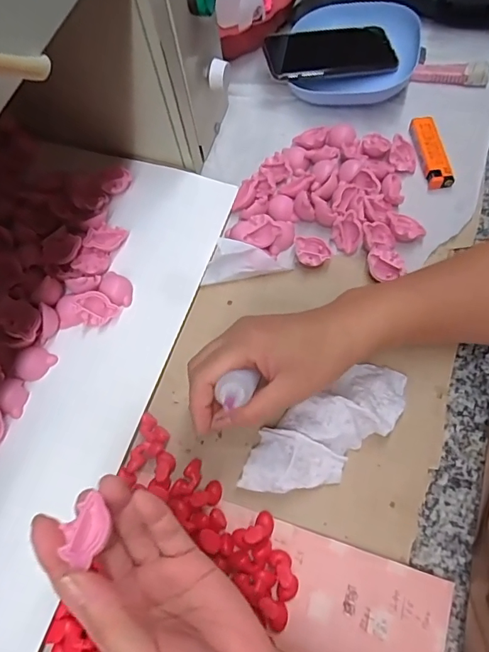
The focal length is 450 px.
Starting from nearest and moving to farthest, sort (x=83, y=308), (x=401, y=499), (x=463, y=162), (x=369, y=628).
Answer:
(x=369, y=628) → (x=401, y=499) → (x=83, y=308) → (x=463, y=162)

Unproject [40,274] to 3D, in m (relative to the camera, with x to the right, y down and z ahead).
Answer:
(-0.177, -0.045, 0.394)

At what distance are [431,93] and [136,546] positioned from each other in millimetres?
501

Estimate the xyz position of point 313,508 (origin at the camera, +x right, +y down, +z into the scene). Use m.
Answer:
(0.051, 0.135, 0.335)

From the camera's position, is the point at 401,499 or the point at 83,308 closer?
the point at 401,499

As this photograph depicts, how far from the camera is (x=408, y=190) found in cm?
43.1

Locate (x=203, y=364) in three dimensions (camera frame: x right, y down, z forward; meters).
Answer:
(-0.027, 0.026, 0.302)

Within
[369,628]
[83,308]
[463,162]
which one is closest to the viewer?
[369,628]

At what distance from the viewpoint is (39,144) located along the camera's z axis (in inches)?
18.38

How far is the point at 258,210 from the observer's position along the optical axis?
1.364 ft

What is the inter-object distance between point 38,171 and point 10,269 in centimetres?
12.5

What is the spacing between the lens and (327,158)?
438 mm

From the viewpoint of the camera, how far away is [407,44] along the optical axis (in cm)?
47.4

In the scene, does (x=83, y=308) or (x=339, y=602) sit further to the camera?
(x=83, y=308)

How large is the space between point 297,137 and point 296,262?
0.465ft

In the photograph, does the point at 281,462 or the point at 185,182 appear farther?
the point at 185,182

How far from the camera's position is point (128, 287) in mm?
397

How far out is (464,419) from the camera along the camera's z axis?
0.350 meters

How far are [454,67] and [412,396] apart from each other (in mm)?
360

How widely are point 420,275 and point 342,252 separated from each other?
0.091 meters

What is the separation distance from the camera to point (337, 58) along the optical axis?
1.654 ft

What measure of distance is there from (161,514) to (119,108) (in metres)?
0.348

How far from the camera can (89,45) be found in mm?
359
